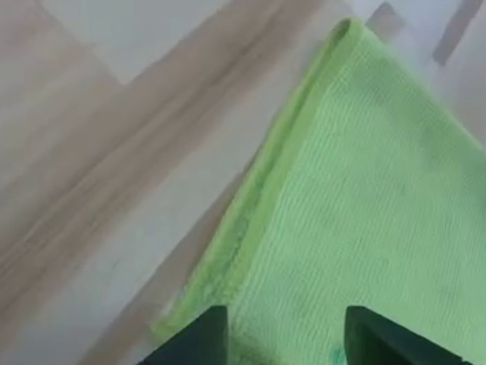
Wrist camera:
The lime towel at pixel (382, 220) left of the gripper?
nope

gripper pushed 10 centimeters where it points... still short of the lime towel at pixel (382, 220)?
nope

